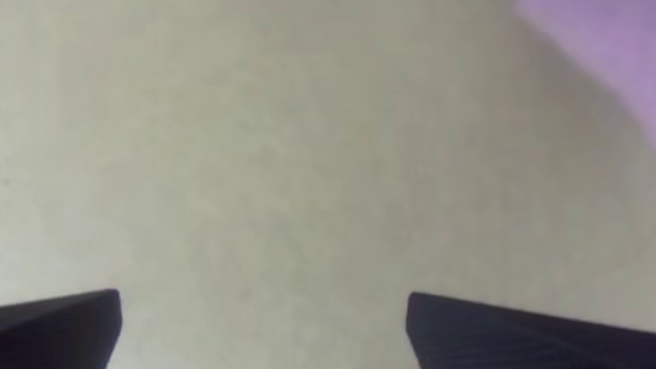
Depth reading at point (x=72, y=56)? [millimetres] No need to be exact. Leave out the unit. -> 174
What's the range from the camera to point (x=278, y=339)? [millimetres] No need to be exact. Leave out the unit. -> 200
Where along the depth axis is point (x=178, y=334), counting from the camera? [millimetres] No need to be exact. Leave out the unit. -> 185
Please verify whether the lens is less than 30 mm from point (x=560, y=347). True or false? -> false
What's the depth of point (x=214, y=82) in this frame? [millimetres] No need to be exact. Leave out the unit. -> 195
